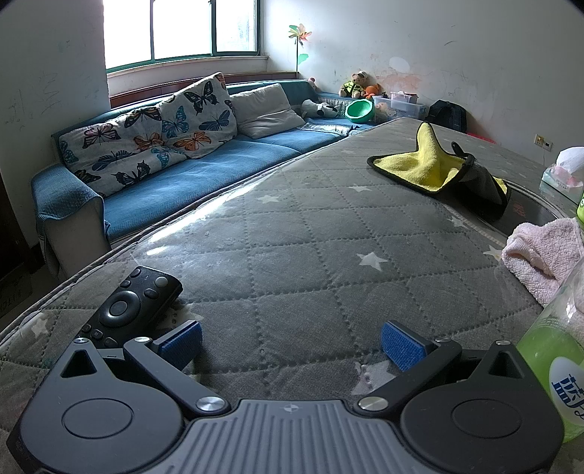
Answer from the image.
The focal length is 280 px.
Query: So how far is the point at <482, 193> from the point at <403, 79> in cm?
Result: Approx. 237.8 cm
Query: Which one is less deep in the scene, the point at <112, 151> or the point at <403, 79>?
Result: The point at <112, 151>
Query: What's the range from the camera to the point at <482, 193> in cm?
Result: Approx. 30.7 cm
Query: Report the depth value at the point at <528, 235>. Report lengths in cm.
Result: Approx. 19.2 cm
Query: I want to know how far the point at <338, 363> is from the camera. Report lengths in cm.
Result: Approx. 13.7 cm
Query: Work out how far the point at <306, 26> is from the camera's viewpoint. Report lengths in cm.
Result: Approx. 229.0 cm
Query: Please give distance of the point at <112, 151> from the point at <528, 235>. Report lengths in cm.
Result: Approx. 149.5 cm
